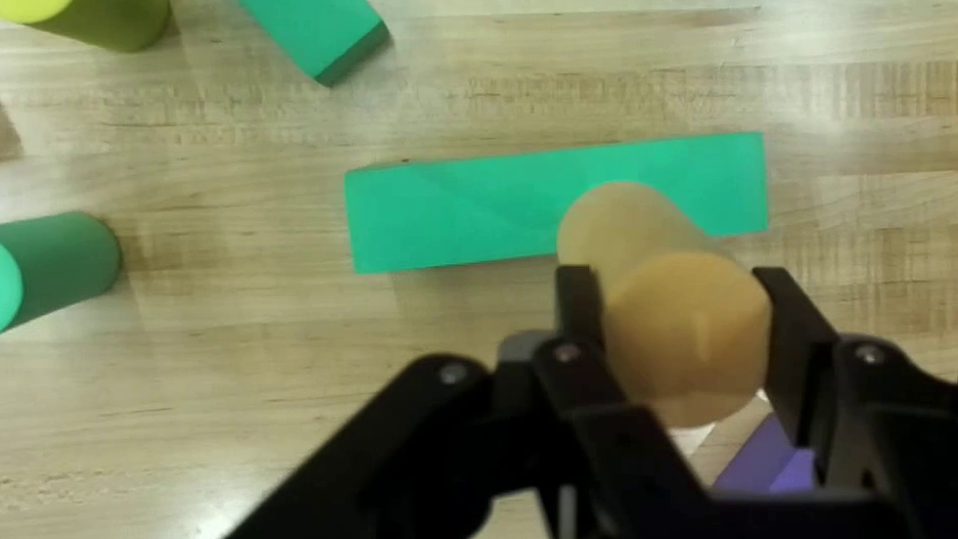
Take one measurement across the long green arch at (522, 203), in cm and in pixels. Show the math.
Real size ≈ 15.1 cm
Edges: (347, 222), (766, 179)
Size in the image = √((766 - 347)² + (222 - 179)²) = 421 px
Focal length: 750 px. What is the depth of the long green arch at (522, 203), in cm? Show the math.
Depth = focal length · real size / size in the image = 750 · 15.1 / 421 = 26.9 cm
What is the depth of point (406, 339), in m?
0.34
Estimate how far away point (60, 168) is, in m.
0.32
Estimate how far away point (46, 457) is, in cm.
33.4
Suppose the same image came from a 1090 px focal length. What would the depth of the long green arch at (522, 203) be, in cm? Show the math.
Depth = focal length · real size / size in the image = 1090 · 15.1 / 421 = 39.1 cm
